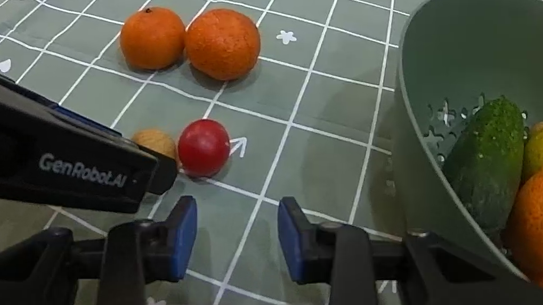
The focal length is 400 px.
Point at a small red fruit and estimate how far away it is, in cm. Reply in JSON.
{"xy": [204, 142], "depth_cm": 19.5}
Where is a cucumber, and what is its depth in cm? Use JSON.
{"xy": [483, 166], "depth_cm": 12.5}
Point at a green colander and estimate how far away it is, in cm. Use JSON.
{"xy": [473, 44], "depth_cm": 20.6}
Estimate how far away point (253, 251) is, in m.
0.179
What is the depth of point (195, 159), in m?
0.194
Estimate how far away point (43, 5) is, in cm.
31.2
